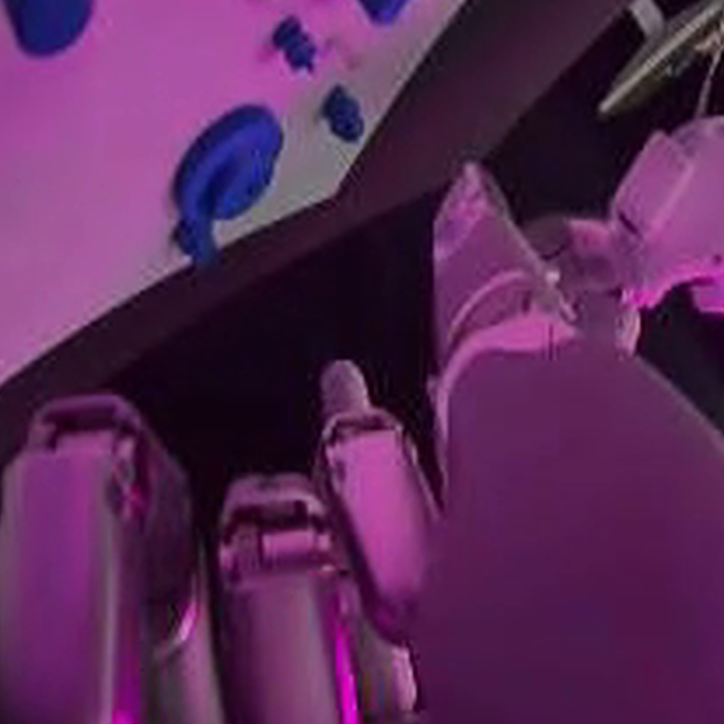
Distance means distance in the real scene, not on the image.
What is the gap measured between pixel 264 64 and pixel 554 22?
0.346 meters

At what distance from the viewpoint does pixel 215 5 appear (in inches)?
6.19

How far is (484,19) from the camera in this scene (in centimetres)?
31.7

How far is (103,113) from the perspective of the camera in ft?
0.516

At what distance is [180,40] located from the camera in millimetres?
159

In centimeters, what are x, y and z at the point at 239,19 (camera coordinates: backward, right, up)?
(-17.3, -5.3, 10.7)

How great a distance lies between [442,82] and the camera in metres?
0.374

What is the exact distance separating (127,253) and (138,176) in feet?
0.169

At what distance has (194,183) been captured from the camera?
222 mm

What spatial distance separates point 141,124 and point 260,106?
0.068 m

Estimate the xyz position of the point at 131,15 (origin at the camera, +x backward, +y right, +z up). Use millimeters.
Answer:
(-131, -76, 86)

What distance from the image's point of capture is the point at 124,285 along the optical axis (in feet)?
0.872

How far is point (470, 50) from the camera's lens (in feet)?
1.158

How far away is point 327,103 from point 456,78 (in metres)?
0.165

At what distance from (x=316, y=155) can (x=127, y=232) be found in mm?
144

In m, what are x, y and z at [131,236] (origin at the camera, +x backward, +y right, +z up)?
(-0.235, -0.120, 0.052)

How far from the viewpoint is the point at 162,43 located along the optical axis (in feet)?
0.504

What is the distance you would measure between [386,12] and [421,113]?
24.9 cm
